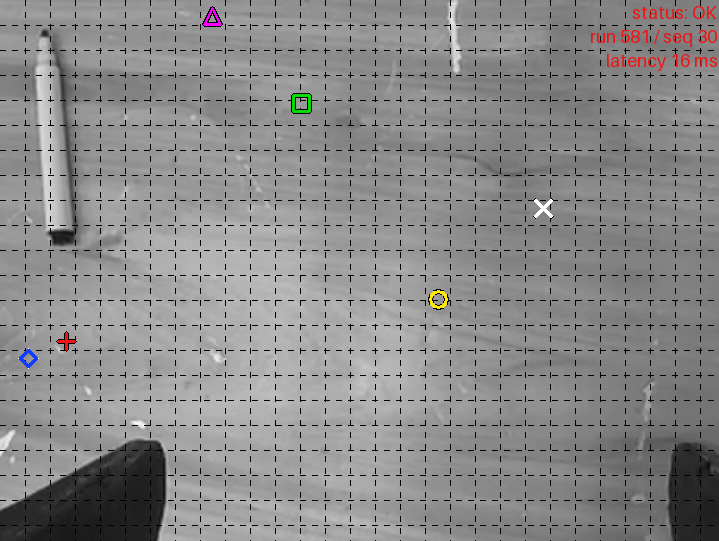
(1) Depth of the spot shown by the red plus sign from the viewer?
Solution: Around 345 millimetres.
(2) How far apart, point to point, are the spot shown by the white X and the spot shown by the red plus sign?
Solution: Straight line: 195 millimetres.
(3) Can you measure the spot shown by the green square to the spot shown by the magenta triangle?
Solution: Estimated: 52 millimetres.
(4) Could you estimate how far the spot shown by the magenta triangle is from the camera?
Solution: 337 millimetres or so.
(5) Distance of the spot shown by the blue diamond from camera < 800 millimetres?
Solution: Yes
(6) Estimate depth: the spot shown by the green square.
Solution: Roughly 322 millimetres.
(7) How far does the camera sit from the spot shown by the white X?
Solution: Approximately 289 millimetres.
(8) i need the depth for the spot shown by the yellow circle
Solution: It's roughly 297 millimetres from the lens.
